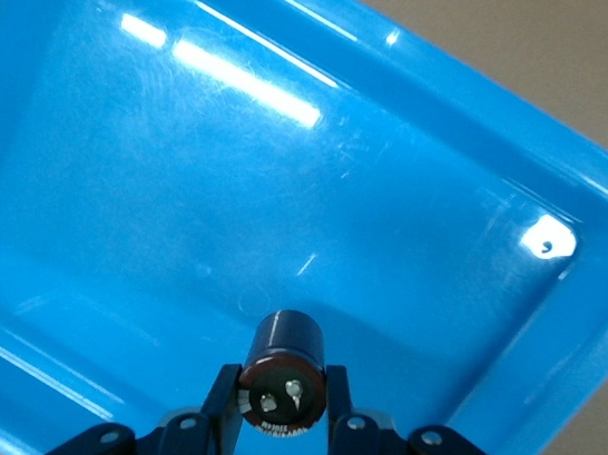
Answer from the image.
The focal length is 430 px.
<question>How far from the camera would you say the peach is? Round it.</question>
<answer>I can't tell, because I don't see any peach.</answer>
<question>Compared to the spot at pixel (334, 431), how much farther from the lens is the spot at pixel (512, 287)? A rough figure will do.</question>
<answer>79 millimetres</answer>
